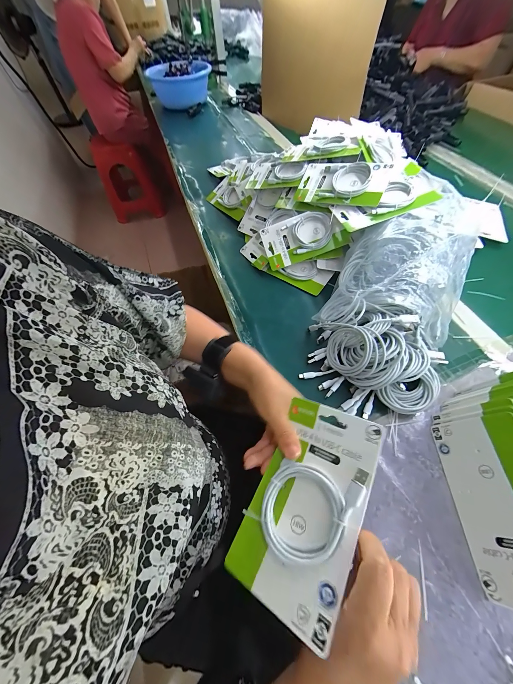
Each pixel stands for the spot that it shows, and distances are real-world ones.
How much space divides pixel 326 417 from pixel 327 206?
44.1 cm

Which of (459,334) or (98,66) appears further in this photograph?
(98,66)

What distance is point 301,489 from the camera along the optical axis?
24.8 cm

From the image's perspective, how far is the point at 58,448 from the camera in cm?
16.1

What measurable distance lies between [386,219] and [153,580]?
1.903 feet

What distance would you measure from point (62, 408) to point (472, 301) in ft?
2.272

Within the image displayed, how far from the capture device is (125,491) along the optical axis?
0.193 meters

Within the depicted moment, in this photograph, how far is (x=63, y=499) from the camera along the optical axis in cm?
15.3

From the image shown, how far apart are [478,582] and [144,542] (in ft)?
1.229

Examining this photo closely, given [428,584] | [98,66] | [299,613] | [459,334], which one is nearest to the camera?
[299,613]

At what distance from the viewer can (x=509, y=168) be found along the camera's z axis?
888mm

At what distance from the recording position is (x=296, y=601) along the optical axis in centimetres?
19.7

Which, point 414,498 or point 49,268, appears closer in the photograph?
point 49,268

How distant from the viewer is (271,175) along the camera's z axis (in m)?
0.581

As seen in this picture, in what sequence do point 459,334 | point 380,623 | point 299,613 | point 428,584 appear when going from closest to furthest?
point 380,623, point 299,613, point 428,584, point 459,334

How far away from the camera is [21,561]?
0.404 feet

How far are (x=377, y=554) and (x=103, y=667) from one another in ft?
0.639

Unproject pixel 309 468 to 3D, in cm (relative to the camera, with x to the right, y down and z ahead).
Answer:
(5.5, 13.0, 24.3)

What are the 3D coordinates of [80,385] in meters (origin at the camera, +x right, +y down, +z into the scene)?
(-0.133, 0.033, 0.179)

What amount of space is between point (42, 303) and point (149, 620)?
0.245m

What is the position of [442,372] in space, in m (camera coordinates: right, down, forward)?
(0.319, 0.053, 0.408)

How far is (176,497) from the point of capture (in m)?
0.217
